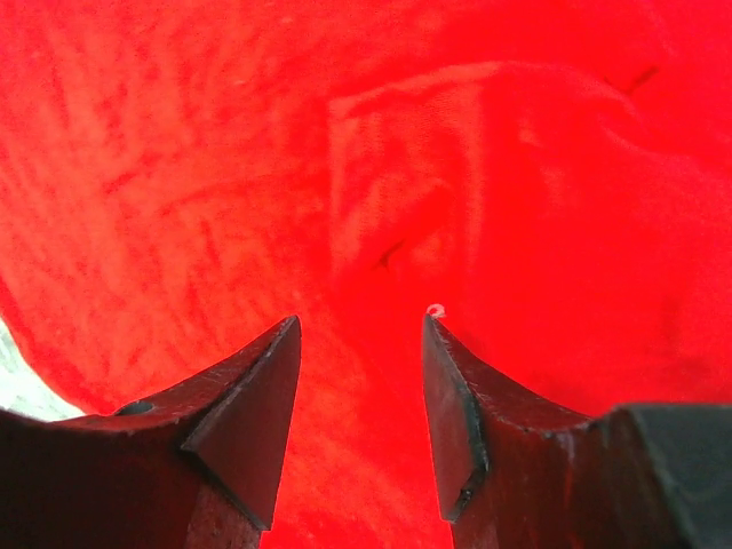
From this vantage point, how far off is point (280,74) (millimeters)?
192 millimeters
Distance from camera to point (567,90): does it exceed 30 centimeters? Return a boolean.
False
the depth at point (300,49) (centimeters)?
18.8 centimeters
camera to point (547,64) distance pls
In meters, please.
0.166 meters
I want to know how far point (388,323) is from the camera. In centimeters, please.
20.3 centimeters
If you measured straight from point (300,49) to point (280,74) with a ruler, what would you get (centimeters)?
1.3 centimeters
